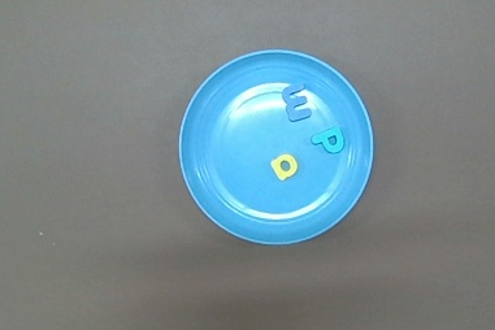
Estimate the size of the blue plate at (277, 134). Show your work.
Actual size ≈ 19.6 cm
Edges: (179, 147), (372, 147)
Size in pixels = 372 − 179 = 193 px
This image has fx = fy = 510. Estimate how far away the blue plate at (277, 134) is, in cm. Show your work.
Depth = focal length × actual size ÷ size in pixels = 510 × 19.6 ÷ 193 = 51.8 cm
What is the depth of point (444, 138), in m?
0.534
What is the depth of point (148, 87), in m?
0.529
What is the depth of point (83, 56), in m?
0.524
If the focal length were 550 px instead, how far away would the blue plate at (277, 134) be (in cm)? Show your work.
Depth = focal length × actual size ÷ size in pixels = 550 × 19.6 ÷ 193 = 55.9 cm
